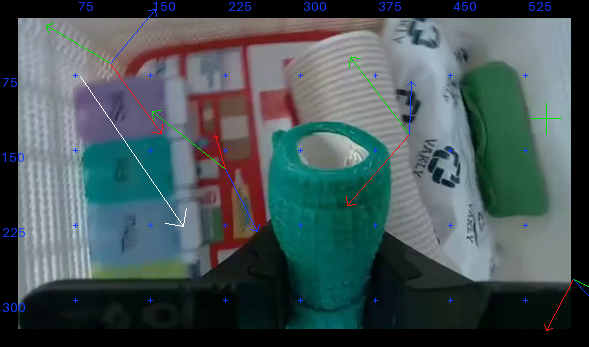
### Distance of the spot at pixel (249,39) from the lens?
17.7cm

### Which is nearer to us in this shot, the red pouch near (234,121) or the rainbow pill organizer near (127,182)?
The rainbow pill organizer

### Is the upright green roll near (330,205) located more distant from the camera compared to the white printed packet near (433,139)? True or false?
False

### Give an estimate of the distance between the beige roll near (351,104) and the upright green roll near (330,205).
8.8cm

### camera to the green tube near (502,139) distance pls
18.2cm

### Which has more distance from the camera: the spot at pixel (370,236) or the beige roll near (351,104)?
The beige roll near (351,104)

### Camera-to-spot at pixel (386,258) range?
7.2cm

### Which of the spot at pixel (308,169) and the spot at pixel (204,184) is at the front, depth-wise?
The spot at pixel (308,169)

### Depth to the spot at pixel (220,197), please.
16.7cm

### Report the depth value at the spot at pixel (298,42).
17.7cm

